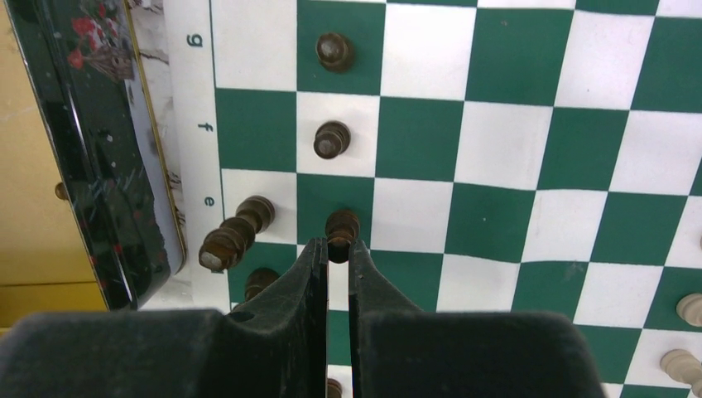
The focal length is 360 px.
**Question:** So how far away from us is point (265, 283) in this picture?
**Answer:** 18.2 cm.

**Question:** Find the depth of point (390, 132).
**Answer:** 16.3 cm.

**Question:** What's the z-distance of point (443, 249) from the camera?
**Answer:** 18.0 cm.

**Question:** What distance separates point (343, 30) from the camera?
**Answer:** 15.1 cm.

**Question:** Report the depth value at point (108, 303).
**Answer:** 13.6 cm.

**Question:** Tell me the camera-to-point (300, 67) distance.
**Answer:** 15.7 cm.

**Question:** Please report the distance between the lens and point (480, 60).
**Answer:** 15.2 cm.

